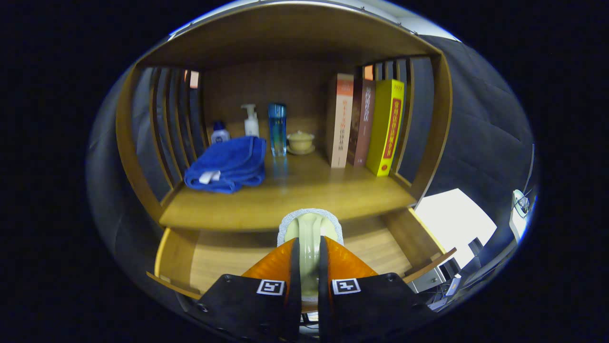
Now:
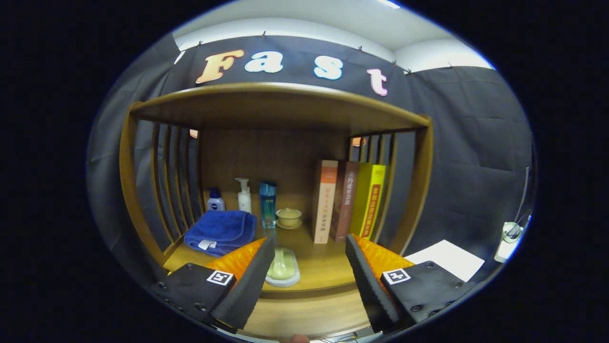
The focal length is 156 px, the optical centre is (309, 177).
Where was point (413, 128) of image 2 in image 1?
[428, 54]
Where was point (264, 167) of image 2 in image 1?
[271, 93]
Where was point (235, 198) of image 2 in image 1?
[241, 127]
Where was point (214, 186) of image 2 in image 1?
[218, 119]
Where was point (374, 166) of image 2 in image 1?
[392, 81]
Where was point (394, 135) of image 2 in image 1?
[409, 60]
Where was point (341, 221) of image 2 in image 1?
[360, 141]
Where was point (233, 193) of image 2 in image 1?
[239, 123]
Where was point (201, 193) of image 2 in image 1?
[204, 130]
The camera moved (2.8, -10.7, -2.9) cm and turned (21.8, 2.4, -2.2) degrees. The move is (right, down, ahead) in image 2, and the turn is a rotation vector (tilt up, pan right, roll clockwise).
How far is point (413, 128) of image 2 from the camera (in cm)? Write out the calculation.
Same point in image 1: (428, 54)
Lens distortion: too large to triangulate
Estimated depth ≈ 28.5 cm
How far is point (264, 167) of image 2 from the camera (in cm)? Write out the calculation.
Same point in image 1: (271, 93)
Lens distortion: too large to triangulate
Estimated depth ≈ 58.3 cm
